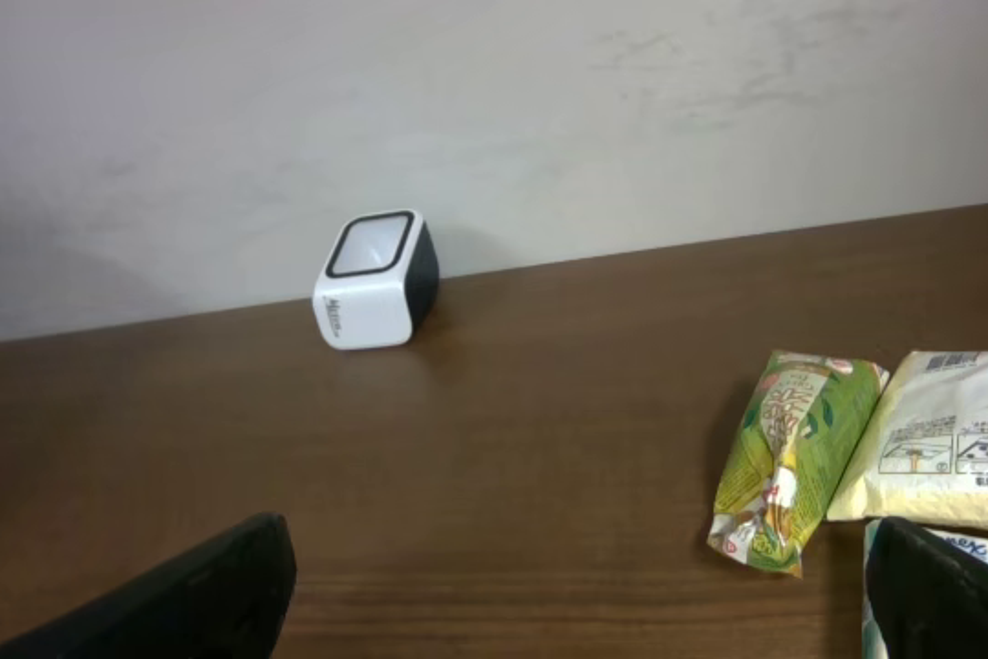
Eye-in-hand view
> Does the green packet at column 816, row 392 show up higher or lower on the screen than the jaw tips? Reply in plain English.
The green packet at column 816, row 392 is higher in the picture.
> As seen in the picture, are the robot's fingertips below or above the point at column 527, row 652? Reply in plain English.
In the picture, the robot's fingertips are above the point at column 527, row 652.
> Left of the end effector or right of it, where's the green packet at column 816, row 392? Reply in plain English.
With respect to the fingers, the green packet at column 816, row 392 is located on the right.
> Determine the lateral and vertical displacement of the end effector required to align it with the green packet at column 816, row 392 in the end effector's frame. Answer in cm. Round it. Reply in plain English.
Aligning the claw with the green packet at column 816, row 392 in the tool frame takes 12 centimetres to the right and 8 centimetres down.
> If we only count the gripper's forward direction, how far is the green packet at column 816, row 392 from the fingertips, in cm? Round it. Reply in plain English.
Counting only the direction the gripper points, the green packet at column 816, row 392 is ahead of the jaw tips by 19 centimetres.
